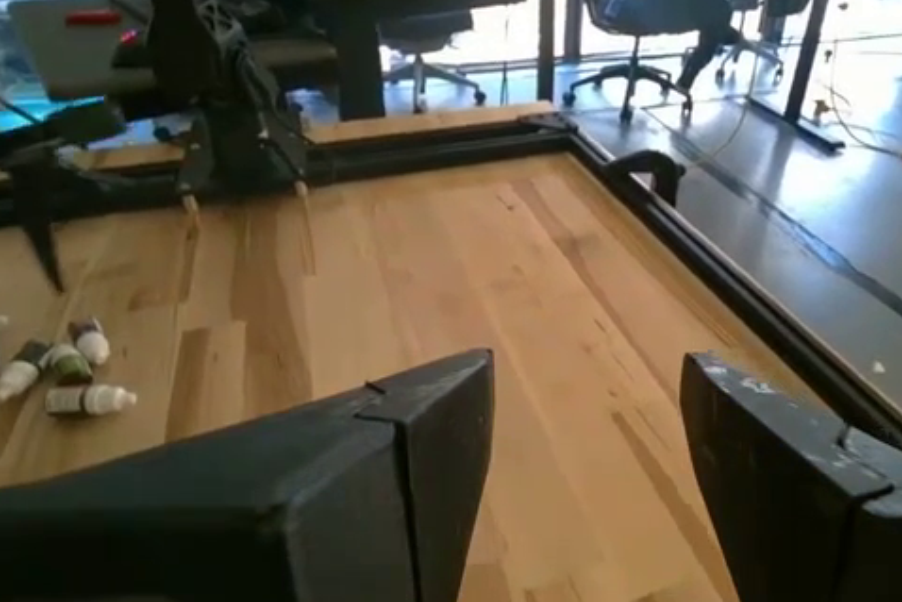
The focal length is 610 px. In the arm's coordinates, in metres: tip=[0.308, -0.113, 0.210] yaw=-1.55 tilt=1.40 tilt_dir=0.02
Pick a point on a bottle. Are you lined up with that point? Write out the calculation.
Bottle: pixel (83, 401)
Where the gripper would land, going straight down: below the picture
Error right in the picture ≈ -0.293 m
Error up in the picture ≈ 0.198 m
Picture right, in the arm's axes = (cos(yaw), sin(yaw)) = (cos(-1.55), sin(-1.55)) = (0.021, -1.000)
Picture up, in the arm's axes = (-sin(yaw), cos(yaw)) = (1.000, 0.021)
Move = error right * picture right + error up * picture up = -0.293 * (0.021, -1.000) + 0.198 * (1.000, 0.021) = (0.192, 0.297) m
Target = tip + move = (0.308, -0.113) + (0.192, 0.297) = (0.500, 0.184) m
Length of the move = sqrt(0.192^2 + 0.297^2) = 0.354 m
Lined up (within 0.02 m)? 0.354 >= 0.02, so no
